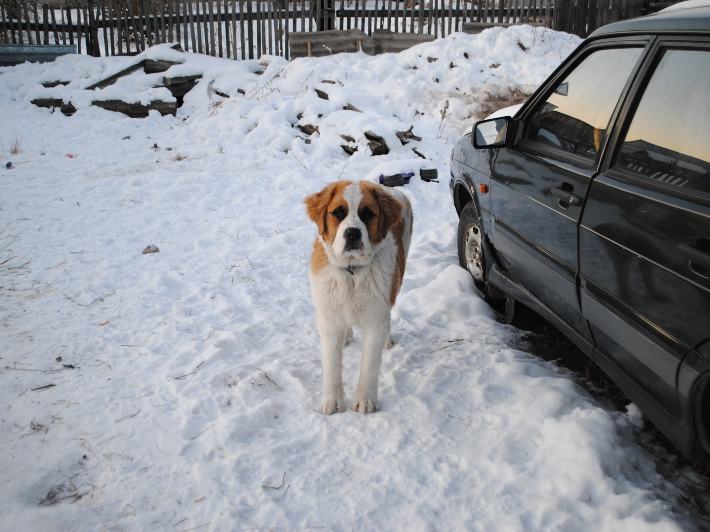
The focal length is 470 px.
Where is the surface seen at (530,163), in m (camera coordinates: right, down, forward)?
(1.24, -0.73, 3.35)

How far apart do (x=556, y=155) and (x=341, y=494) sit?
2501 mm

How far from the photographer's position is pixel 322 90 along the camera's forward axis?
1092cm

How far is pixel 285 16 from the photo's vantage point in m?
14.6

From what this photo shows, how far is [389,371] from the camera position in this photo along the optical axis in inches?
148

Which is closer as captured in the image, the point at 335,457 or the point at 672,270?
the point at 672,270

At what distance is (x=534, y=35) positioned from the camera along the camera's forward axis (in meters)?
12.5

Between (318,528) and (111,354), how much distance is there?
2.31 m

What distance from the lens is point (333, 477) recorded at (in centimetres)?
264

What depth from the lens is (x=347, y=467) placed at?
2.71 metres

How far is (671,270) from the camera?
201cm

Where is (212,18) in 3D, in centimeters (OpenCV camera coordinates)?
(-437, -760, 1445)

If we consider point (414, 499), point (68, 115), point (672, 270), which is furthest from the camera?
point (68, 115)

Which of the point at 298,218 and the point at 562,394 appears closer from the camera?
the point at 562,394

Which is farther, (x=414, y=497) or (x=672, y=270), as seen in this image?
(x=414, y=497)

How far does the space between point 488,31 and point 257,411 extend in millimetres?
12779

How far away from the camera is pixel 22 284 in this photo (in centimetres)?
468

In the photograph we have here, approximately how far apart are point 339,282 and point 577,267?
4.93 feet

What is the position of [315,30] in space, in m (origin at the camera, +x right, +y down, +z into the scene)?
(-1.39, -8.30, 16.56)

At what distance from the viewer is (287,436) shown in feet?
9.69

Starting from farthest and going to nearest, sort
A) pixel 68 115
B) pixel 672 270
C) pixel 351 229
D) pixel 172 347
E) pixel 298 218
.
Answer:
pixel 68 115, pixel 298 218, pixel 172 347, pixel 351 229, pixel 672 270

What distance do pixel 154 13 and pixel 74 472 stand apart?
15.7 m

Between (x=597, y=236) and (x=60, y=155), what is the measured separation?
9652 millimetres
